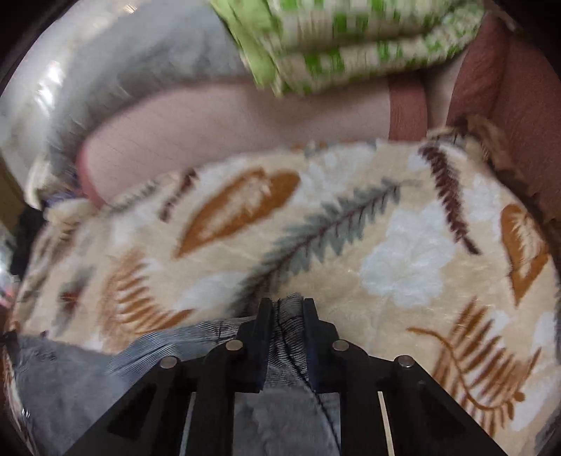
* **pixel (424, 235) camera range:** 175 millimetres
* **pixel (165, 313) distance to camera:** 181 millimetres
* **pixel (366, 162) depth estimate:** 256 millimetres
